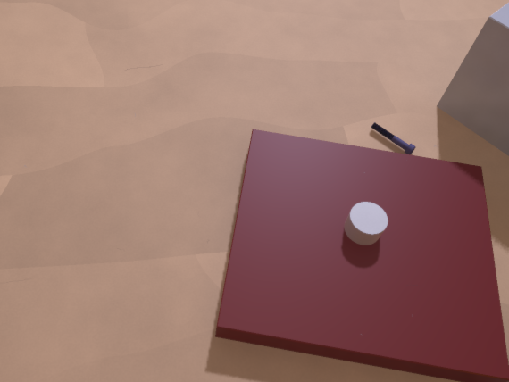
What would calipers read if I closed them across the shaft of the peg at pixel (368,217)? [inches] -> 0.7 inches
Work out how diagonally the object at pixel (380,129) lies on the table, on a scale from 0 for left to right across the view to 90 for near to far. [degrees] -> 41°
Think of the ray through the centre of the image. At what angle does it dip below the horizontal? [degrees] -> 55°
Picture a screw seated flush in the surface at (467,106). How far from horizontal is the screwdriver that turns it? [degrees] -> 0°
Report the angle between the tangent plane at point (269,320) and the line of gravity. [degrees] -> 90°
